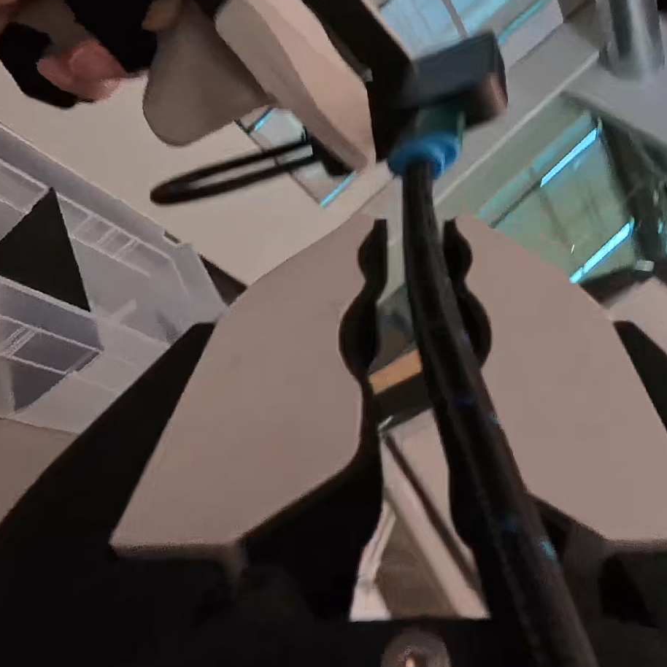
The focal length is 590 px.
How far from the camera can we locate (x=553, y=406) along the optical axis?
0.078 m

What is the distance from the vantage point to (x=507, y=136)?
337.2 centimetres

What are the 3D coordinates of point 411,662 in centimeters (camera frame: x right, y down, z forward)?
(0.8, 2.9, 5.6)

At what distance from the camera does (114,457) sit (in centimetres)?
8.1

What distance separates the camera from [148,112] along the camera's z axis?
0.179m

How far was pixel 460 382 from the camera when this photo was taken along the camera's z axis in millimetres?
80

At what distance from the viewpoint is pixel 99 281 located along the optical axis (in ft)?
2.066

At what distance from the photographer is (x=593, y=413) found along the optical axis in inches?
3.00

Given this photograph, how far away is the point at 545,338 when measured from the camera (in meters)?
0.089

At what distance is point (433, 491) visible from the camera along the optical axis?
0.470m
